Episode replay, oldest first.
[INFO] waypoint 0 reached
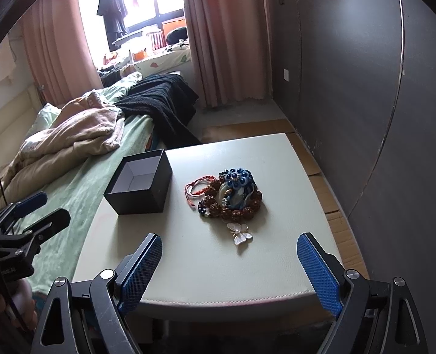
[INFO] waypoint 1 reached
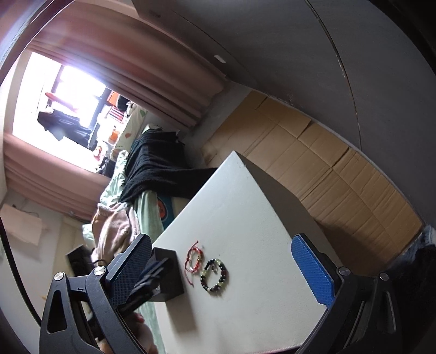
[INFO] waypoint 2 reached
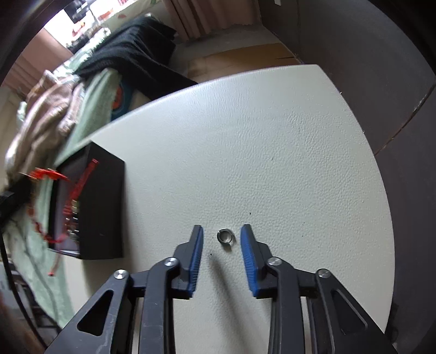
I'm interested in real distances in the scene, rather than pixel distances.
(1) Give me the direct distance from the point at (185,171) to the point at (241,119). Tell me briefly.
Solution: Best guess: 7.4 cm.
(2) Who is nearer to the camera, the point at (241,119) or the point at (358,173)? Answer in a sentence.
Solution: It's the point at (358,173).
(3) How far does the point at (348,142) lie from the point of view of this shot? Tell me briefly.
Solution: Around 11.8 cm.
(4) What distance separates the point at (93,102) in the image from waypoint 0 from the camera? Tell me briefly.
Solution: Estimated at 65.6 cm.
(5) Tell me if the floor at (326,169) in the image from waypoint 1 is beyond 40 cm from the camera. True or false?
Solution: true
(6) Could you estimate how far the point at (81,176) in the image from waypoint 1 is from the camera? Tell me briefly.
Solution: Roughly 148.0 cm.
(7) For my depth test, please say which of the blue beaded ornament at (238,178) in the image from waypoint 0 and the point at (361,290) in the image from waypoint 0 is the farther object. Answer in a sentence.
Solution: The blue beaded ornament at (238,178) in the image from waypoint 0 is farther.
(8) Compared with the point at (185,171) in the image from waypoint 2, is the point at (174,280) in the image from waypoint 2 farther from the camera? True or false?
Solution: false
